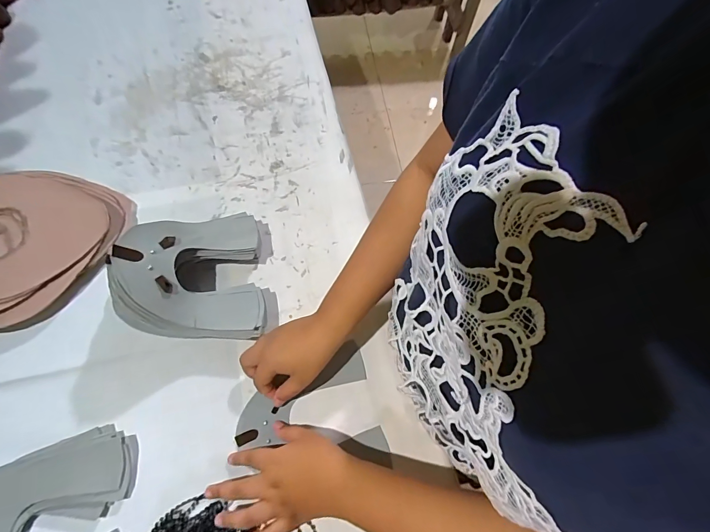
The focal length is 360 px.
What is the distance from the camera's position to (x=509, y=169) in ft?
0.600

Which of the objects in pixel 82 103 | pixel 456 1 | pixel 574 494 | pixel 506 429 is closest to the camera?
pixel 574 494

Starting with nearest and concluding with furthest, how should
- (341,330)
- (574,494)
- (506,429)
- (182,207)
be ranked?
(574,494) < (506,429) < (341,330) < (182,207)

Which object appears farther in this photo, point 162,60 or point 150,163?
point 162,60

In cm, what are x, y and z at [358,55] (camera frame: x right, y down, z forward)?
(2.1, -110.3, 186.5)

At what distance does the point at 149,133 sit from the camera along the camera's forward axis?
0.591 metres

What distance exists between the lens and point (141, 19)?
705 mm

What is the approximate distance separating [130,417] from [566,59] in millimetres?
514

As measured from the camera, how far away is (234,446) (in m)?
0.404

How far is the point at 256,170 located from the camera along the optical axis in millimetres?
563

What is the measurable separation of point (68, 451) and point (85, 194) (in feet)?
1.059

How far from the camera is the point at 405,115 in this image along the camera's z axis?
1.688m

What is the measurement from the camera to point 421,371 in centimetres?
29.3

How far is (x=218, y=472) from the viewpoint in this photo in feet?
1.292

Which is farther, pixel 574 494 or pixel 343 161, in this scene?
pixel 343 161

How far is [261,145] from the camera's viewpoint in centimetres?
58.3

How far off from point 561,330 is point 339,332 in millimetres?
245

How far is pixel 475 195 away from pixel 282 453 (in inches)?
12.12

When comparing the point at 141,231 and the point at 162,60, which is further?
the point at 162,60

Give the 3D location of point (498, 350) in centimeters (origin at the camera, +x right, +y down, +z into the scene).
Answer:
(7.6, 4.5, 18.8)

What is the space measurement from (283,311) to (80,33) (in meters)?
0.710

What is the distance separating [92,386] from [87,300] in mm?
110

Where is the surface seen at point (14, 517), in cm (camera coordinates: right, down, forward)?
(-34.2, 25.3, 35.7)
